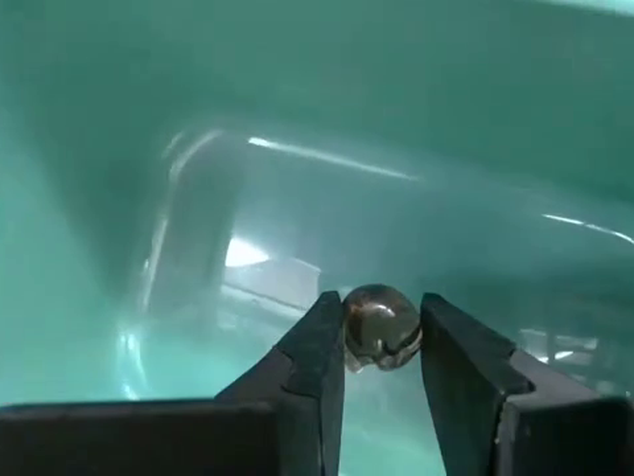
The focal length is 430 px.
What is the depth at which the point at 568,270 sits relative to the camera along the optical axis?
4.77 inches

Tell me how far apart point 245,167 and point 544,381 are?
116mm

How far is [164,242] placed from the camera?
0.159 meters

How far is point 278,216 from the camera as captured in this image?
0.148 metres

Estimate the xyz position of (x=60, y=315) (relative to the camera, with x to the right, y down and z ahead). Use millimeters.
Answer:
(-81, 24, 141)

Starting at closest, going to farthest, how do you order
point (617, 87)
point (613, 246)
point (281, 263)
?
point (617, 87)
point (613, 246)
point (281, 263)

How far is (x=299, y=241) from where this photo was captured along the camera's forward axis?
0.479 feet

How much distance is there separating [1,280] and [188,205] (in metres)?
0.058

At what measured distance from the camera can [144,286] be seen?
161mm

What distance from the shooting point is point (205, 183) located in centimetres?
15.4

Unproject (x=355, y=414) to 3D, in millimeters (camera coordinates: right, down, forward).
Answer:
(13, 59, 142)

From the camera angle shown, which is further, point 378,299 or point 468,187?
point 468,187

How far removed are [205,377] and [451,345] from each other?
0.354ft

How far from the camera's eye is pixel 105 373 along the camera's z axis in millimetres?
158

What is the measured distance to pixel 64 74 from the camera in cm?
11.1

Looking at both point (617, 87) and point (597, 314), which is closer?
point (617, 87)

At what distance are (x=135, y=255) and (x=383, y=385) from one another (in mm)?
98

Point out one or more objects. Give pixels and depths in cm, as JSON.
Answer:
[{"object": "small dark round trinket", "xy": [379, 328], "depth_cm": 9.9}]
